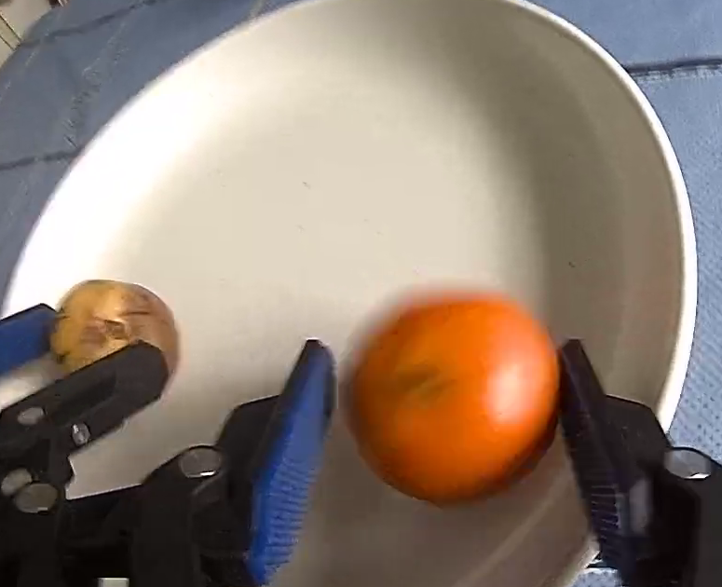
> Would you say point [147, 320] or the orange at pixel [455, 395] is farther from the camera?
Point [147, 320] sits farther back.
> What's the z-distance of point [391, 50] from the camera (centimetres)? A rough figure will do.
Roughly 21 cm.
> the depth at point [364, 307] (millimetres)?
Around 182 mm.
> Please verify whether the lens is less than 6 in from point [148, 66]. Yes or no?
No.
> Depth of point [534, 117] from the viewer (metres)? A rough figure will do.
Close to 0.17 m.
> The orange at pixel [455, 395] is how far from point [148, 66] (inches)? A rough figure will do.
About 13 in apart.
